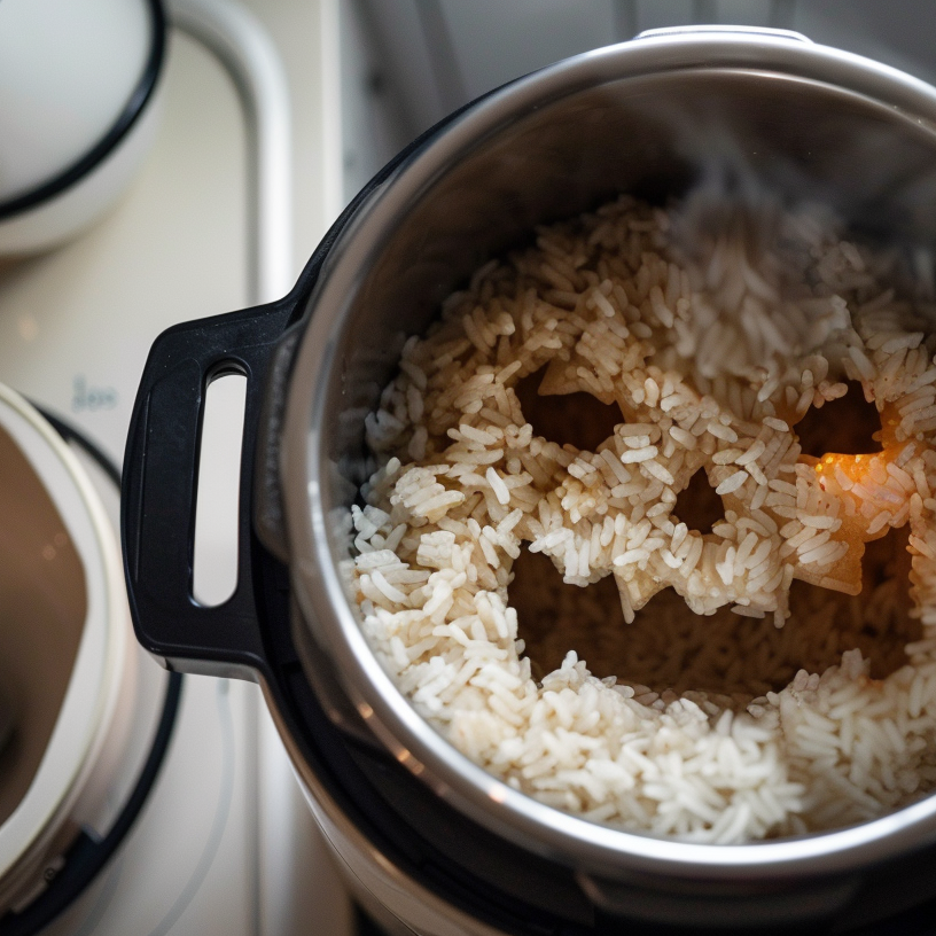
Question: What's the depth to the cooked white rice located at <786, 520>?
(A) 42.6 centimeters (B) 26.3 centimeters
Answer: A

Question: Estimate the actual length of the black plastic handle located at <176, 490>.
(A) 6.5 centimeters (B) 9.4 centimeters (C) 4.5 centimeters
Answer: B

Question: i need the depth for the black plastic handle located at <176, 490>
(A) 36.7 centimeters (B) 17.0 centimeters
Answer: A

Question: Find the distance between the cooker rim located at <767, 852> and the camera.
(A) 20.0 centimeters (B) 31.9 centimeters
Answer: B

